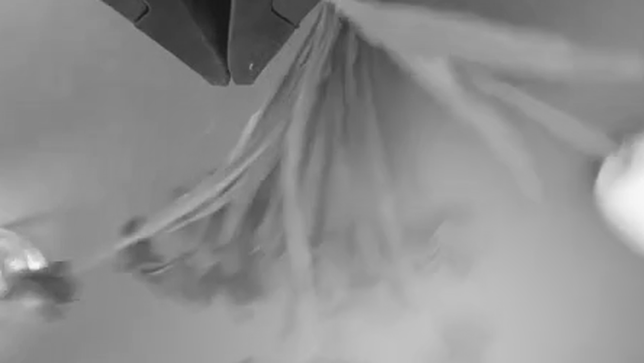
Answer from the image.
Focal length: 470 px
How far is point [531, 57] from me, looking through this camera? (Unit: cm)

18.4 centimetres

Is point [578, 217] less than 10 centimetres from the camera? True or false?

False

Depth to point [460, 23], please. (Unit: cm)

18.2 centimetres

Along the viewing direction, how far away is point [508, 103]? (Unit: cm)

19.0 centimetres

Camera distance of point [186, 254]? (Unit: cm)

24.0 centimetres

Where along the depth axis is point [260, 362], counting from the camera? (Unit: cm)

23.8 centimetres

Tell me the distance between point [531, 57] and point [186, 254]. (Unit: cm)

18.2 centimetres

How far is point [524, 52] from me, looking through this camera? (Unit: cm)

18.3 centimetres

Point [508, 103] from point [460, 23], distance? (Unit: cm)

3.7 centimetres

